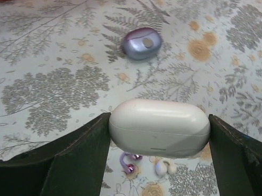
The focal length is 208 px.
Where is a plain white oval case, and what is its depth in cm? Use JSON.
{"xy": [159, 126], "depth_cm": 12.5}
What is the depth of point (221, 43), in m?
0.41
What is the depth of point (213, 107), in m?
0.34
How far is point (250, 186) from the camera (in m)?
0.08
